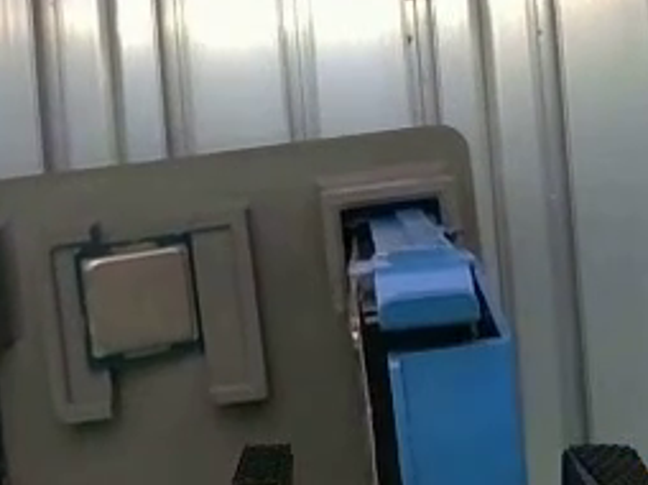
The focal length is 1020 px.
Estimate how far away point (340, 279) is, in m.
0.304
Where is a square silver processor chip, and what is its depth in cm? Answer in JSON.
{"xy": [136, 292], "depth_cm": 30.6}
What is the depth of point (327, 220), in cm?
29.4
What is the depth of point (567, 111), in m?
0.328
